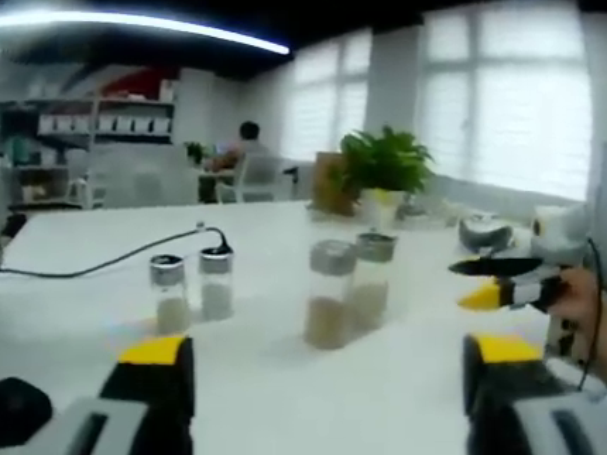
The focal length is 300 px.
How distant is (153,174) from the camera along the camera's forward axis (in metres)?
1.38

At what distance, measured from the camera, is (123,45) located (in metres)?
3.66

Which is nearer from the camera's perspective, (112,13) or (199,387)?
(199,387)

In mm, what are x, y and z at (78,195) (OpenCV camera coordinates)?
(-2127, -252, 2160)

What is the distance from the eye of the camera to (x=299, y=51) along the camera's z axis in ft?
12.96

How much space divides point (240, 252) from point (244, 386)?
1.366 ft

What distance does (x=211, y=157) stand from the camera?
3256 mm

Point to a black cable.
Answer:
[74,274]

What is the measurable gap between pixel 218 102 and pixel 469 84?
4.29m

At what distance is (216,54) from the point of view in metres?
4.65

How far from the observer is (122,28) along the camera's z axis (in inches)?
128.32

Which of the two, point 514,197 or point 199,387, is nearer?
point 199,387

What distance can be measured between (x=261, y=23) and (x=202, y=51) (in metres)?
1.69

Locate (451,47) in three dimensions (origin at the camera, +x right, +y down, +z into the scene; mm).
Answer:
(1373, -1703, 2156)

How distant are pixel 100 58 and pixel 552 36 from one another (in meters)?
6.05

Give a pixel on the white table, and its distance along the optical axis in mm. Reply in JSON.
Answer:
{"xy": [292, 441], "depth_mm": 196}

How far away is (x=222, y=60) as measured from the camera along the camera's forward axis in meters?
4.74

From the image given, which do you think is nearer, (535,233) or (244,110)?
(535,233)

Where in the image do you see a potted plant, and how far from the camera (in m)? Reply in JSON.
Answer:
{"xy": [384, 170], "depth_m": 1.007}

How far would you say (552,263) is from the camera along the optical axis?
0.25m
